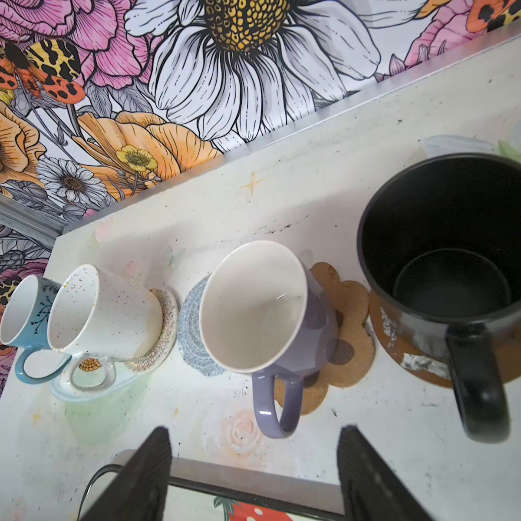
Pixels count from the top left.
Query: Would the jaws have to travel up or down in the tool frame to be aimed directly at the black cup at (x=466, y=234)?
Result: up
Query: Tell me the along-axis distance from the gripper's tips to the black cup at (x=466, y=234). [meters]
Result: 0.119 m
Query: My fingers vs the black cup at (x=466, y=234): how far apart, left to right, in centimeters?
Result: right 14.1 cm
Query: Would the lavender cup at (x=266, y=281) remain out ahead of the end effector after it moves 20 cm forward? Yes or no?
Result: no
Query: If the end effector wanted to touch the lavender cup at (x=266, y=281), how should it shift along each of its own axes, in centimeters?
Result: right 1.4 cm, then down 3.1 cm, then forward 16.3 cm
